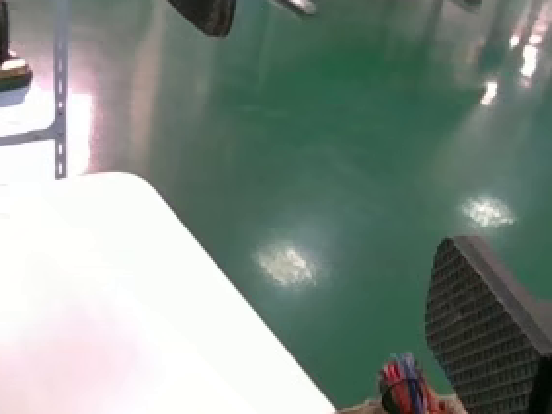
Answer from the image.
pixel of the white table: x=4, y=315
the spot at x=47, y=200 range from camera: 1.08 meters.
